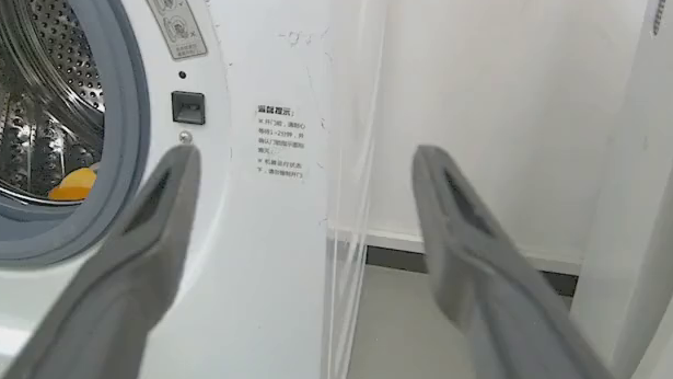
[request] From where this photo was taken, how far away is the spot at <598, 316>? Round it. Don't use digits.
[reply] Twenty-seven inches
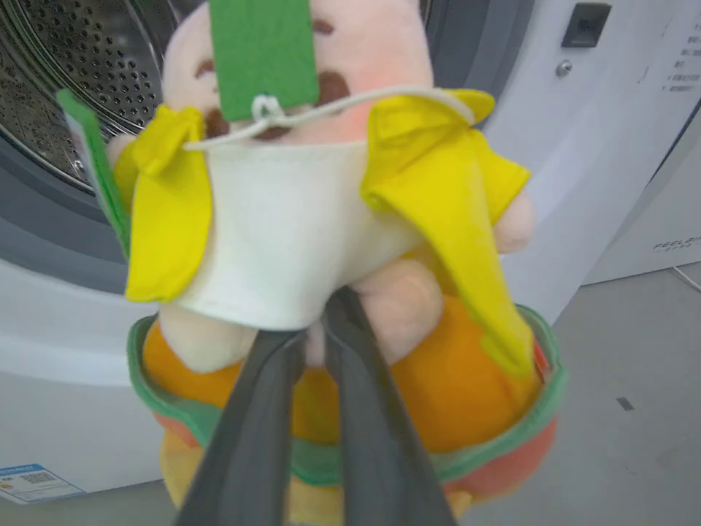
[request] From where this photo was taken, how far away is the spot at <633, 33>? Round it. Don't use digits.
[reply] Eight inches
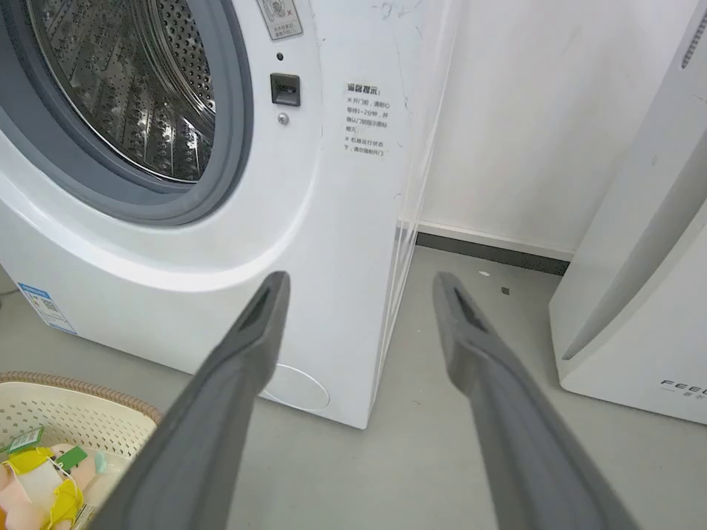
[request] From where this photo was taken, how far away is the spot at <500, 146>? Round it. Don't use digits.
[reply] Twenty-nine inches
